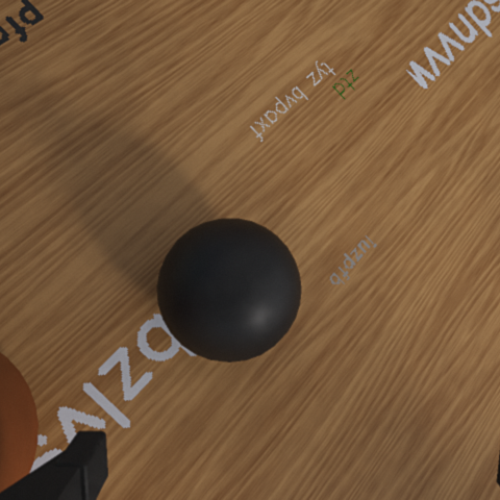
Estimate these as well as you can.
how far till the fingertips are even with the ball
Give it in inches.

1.8 inches

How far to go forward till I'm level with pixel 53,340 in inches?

2.8 inches

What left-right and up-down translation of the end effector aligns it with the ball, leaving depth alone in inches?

0.9 inches to the left, then 1.4 inches up

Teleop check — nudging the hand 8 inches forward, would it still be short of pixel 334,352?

no

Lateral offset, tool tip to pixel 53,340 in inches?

3.9 inches to the left

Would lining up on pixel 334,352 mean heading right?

yes

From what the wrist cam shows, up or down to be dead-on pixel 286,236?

up

